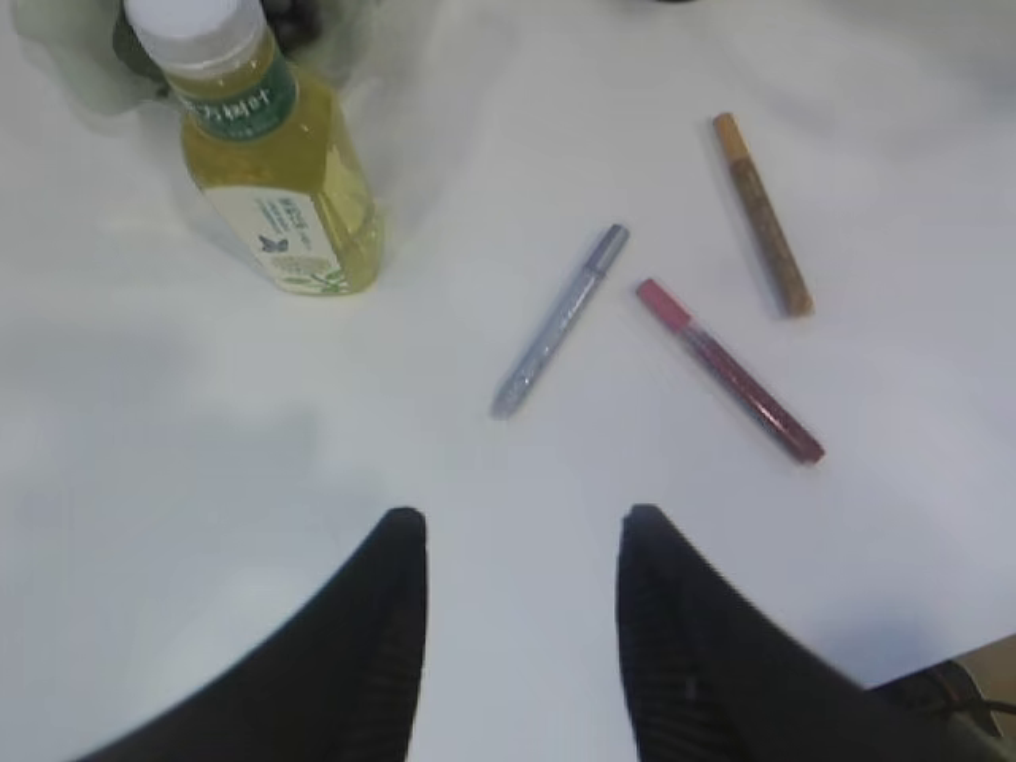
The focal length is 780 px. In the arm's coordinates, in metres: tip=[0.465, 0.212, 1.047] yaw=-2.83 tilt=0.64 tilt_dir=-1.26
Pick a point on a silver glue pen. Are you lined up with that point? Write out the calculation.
Silver glue pen: at (510, 397)
Spot straight below the gripper: (515, 572)
Error right in the image ≈ -0.003 m
Error up in the image ≈ 0.089 m
Image right, in the arm's axes = (cos(yaw), sin(yaw)) = (cos(-2.83), sin(-2.83)) = (-0.952, -0.307)
Image up, in the arm's axes = (-sin(yaw), cos(yaw)) = (0.307, -0.952)
Move = error right * image right + error up * image up = -0.003 * (-0.952, -0.307) + 0.089 * (0.307, -0.952) = (0.030, -0.084) m
New position = tip + move = (0.465, 0.212) + (0.030, -0.084) = (0.495, 0.128) m
Length of the move = sqrt(0.030^2 + (-0.084)^2) = 0.089 m
Lined up (within 0.02 m)? 0.089 >= 0.02, so no
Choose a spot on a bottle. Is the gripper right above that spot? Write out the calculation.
Bottle: at (270, 154)
Spot straight below the gripper: (515, 572)
Error right in the image ≈ -0.097 m
Error up in the image ≈ 0.156 m
Image right, in the arm's axes = (cos(yaw), sin(yaw)) = (cos(-2.83), sin(-2.83)) = (-0.952, -0.307)
Image up, in the arm's axes = (-sin(yaw), cos(yaw)) = (0.307, -0.952)
Move = error right * image right + error up * image up = -0.097 * (-0.952, -0.307) + 0.156 * (0.307, -0.952) = (0.140, -0.119) m
New position = tip + move = (0.465, 0.212) + (0.140, -0.119) = (0.605, 0.093) m
Length of the move = sqrt(0.140^2 + (-0.119)^2) = 0.184 m
Lined up (within 0.02 m)? 0.184 >= 0.02, so no
